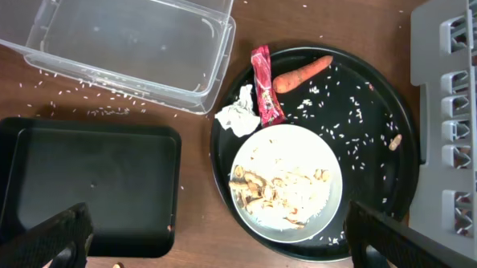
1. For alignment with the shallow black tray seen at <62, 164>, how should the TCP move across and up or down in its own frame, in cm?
24.8 cm left; 16.3 cm down
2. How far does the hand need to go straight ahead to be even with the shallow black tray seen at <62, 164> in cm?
26.5 cm
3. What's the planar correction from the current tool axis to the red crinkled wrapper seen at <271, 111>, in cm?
8.4 cm right; 10.2 cm down
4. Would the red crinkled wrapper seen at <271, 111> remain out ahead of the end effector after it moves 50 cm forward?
no
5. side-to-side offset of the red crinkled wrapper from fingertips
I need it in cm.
8.4 cm right
